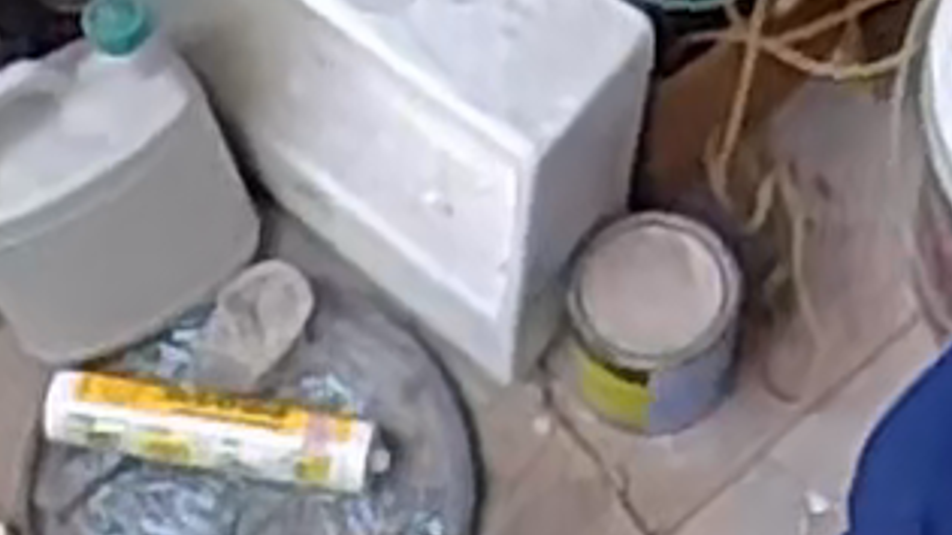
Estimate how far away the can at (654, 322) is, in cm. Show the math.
Endpoints: (654, 210), (654, 435)
Physical span ≈ 14.4 cm
Span in pixels = 435 − 210 = 225 px
Focal length ≈ 2260 px
Distance from the camera = focal length × physical span ÷ span in pixels = 2260 × 14.4 ÷ 225 = 144.6 cm
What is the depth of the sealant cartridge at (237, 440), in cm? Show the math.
Endpoints: (43, 403), (390, 462)
Physical span ≈ 23.0 cm
Span in pixels = √((390 − 43)² + (462 − 403)²) = 352 px
Distance from the camera = focal length × physical span ÷ span in pixels = 2260 × 23.0 ÷ 352 = 147.7 cm
